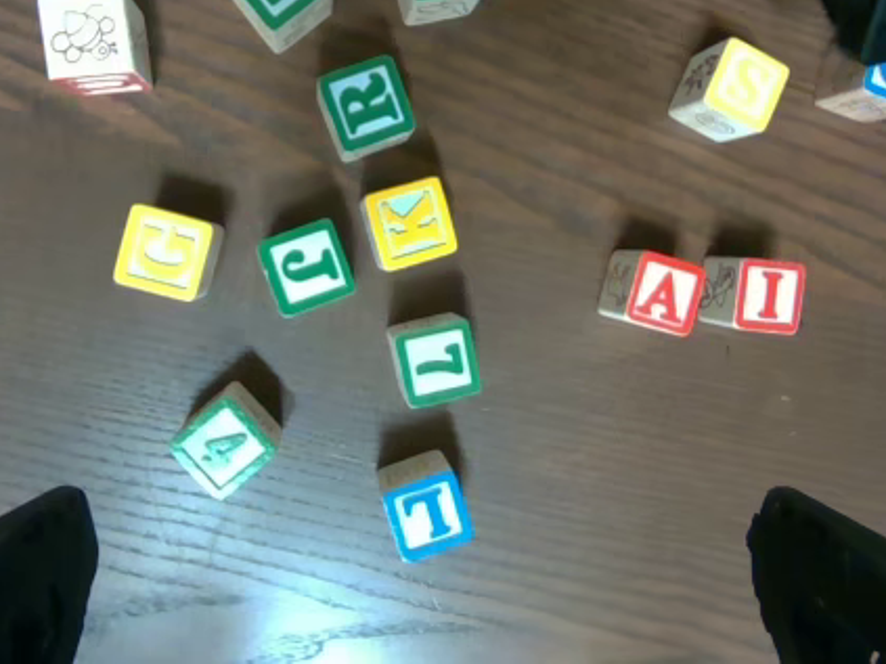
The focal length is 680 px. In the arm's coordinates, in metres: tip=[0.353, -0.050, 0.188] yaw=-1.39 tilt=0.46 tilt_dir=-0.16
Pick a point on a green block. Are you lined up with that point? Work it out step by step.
Green block: pixel (308, 269)
Where the gripper would land: (340, 355)
Error right in the image ≈ -0.013 m
Error up in the image ≈ 0.036 m
Image right, in the arm's axes = (cos(yaw), sin(yaw)) = (cos(-1.39), sin(-1.39)) = (0.180, -0.984)
Image up, in the arm's axes = (-sin(yaw), cos(yaw)) = (0.984, 0.180)
Move = error right × image right + error up × image up = -0.013 × (0.180, -0.984) + 0.036 × (0.984, 0.180) = (0.033, 0.019) m
New position = tip + move = (0.353, -0.050) + (0.033, 0.019) = (0.386, -0.031) m
Distance to move = √(0.033² + 0.019²) = 0.038 m
Lined up (within 0.02 m)? 0.038 ≥ 0.02, so no
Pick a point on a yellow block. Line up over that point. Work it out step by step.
Yellow block: pixel (405, 212)
Where the gripper would land: (340, 355)
Error right in the image ≈ 0.023 m
Error up in the image ≈ 0.058 m
Image right, in the arm's axes = (cos(yaw), sin(yaw)) = (cos(-1.39), sin(-1.39)) = (0.180, -0.984)
Image up, in the arm's axes = (-sin(yaw), cos(yaw)) = (0.984, 0.180)
Move = error right × image right + error up × image up = 0.023 × (0.180, -0.984) + 0.058 × (0.984, 0.180) = (0.061, -0.012) m
New position = tip + move = (0.353, -0.050) + (0.061, -0.012) = (0.414, -0.062) m
Distance to move = √(0.061² + (-0.012)²) = 0.062 m
Lined up already (within 0.02 m)? 0.062 ≥ 0.02, so no
